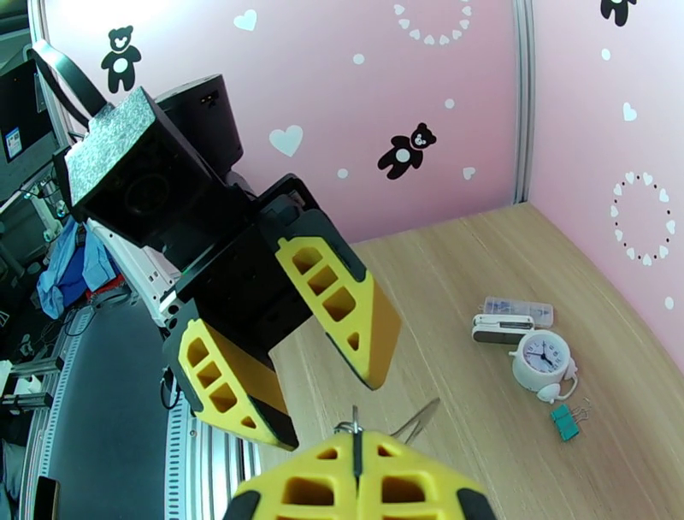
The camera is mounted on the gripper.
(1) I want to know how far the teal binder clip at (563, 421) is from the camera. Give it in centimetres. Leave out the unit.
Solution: 39.3
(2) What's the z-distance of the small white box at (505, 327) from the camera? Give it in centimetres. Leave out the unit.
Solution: 52.3
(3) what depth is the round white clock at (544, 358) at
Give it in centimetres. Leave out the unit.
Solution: 46.3
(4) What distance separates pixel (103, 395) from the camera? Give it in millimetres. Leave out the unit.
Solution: 531
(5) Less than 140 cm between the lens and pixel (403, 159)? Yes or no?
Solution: yes
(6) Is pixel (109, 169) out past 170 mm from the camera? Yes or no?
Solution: no
